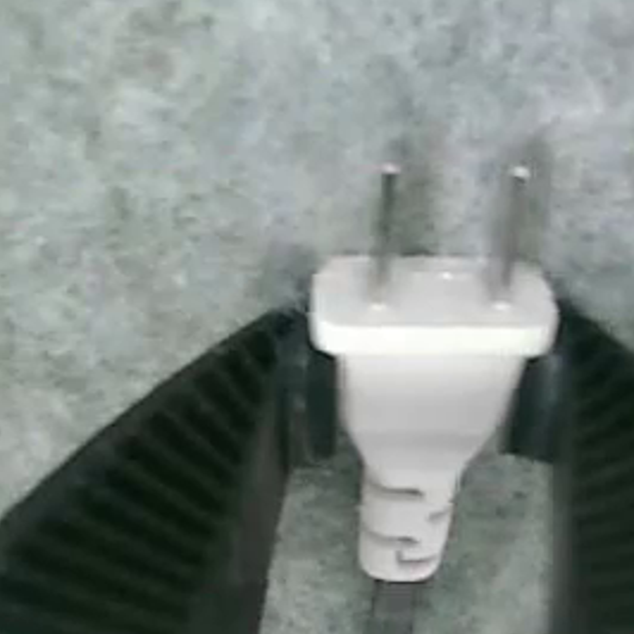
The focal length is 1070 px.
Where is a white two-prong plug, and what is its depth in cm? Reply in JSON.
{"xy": [432, 339], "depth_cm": 10.8}
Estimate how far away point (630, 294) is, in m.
0.124
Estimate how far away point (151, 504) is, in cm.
9.3
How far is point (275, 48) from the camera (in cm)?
10.8
